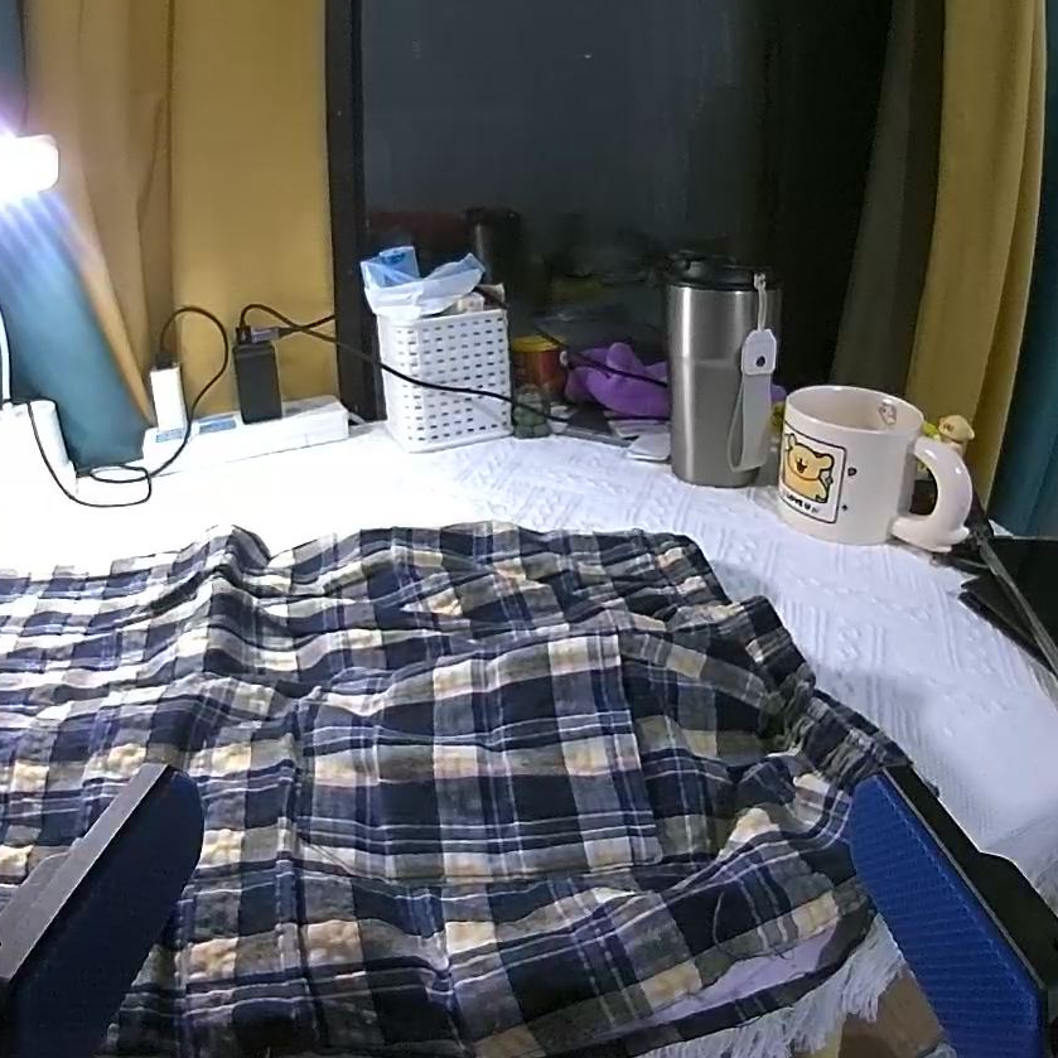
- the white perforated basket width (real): 10.6cm
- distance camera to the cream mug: 45.3cm
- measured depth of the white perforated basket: 62.2cm
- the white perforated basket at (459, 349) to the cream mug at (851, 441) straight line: 32.3cm
